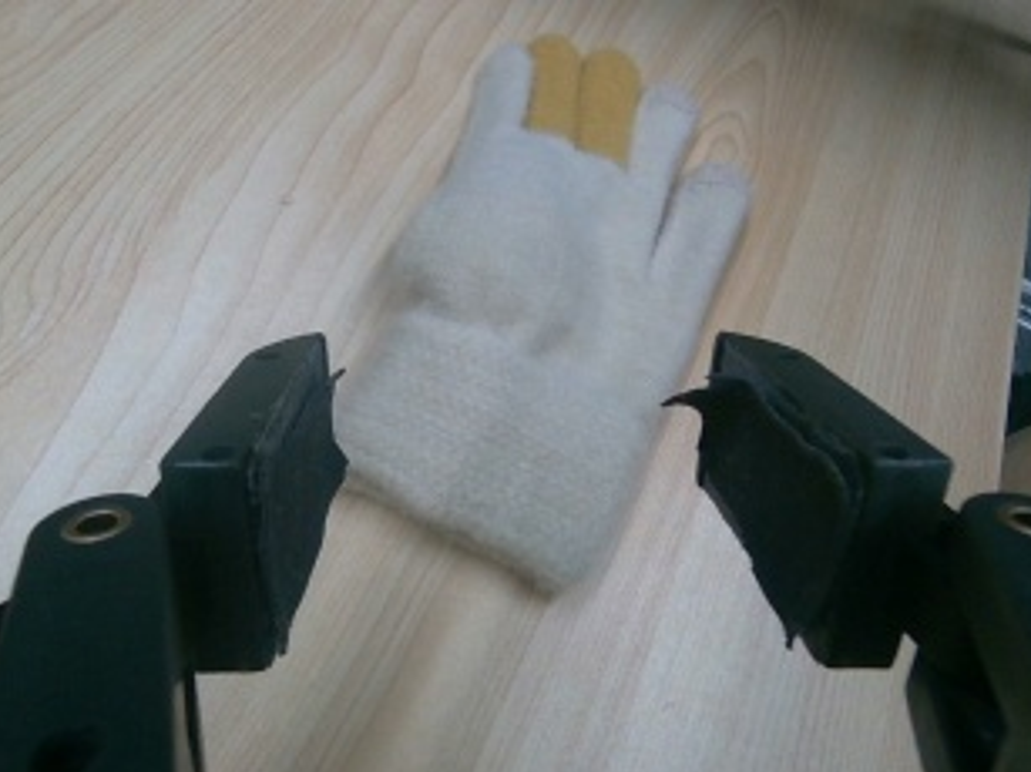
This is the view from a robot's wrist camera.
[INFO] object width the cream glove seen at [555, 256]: 9 cm
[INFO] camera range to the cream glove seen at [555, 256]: 23 cm
